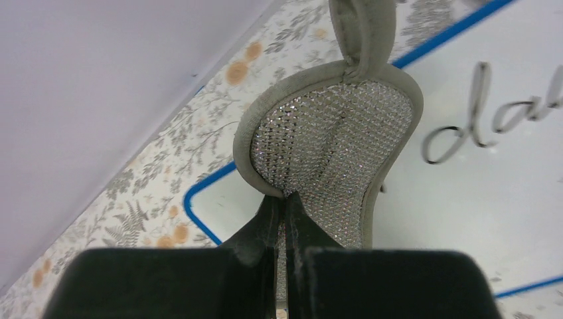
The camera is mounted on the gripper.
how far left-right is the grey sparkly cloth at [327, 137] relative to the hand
Probably 0.019 m to the right.
